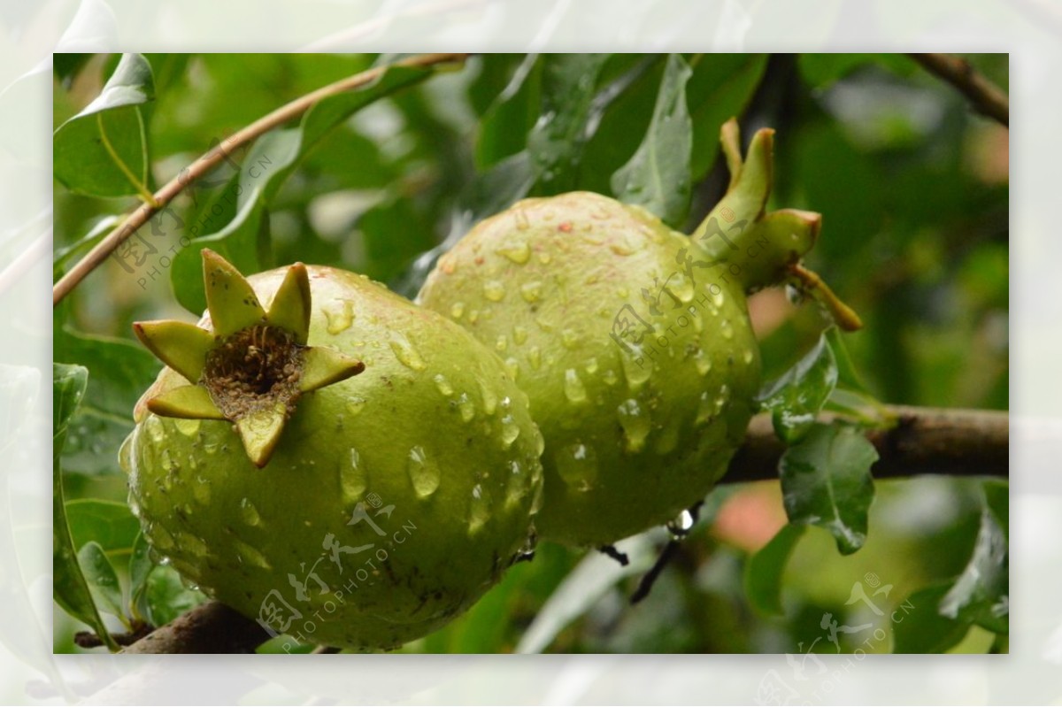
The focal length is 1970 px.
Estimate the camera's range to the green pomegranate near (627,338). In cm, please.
About 34.8 cm from the camera.

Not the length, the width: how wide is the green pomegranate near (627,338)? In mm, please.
62 mm or so.

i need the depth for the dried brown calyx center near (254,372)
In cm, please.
The dried brown calyx center near (254,372) sits about 31.3 cm away.

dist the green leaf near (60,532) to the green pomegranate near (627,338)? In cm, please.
approx 12.4 cm

